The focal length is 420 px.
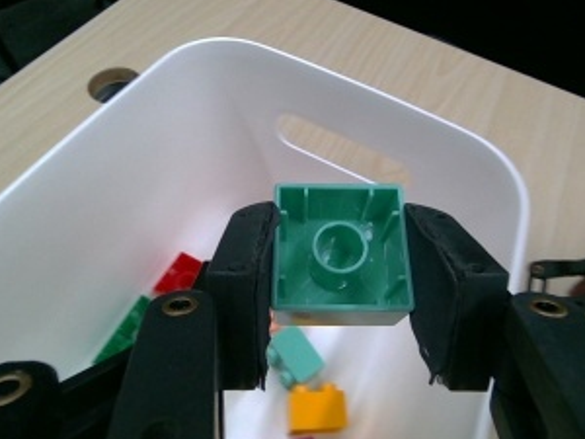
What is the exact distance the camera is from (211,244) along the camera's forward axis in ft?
1.016

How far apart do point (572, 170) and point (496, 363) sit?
1.292ft

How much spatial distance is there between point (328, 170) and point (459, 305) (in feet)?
0.637

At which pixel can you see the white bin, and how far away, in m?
(435, 131), 0.201 m

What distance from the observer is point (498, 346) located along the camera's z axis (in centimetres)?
7.2

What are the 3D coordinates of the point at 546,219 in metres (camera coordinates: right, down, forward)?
(0.218, 0.000, 0.355)

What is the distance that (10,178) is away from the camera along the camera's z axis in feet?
1.110

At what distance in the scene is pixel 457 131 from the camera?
0.195 metres

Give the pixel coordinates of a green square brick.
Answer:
[340, 254]

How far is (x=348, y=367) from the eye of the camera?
276mm

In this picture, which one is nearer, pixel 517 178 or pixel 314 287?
pixel 314 287

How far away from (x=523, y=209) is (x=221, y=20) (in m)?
0.399

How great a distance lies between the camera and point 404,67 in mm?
445

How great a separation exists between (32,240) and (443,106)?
0.375 metres

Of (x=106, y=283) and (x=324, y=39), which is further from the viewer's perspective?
(x=324, y=39)

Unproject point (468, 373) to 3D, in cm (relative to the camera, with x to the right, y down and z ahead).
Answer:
(3.2, 2.8, 7.5)

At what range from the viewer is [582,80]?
0.599m

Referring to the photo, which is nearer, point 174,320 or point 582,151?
point 174,320

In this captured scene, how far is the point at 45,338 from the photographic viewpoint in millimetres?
212
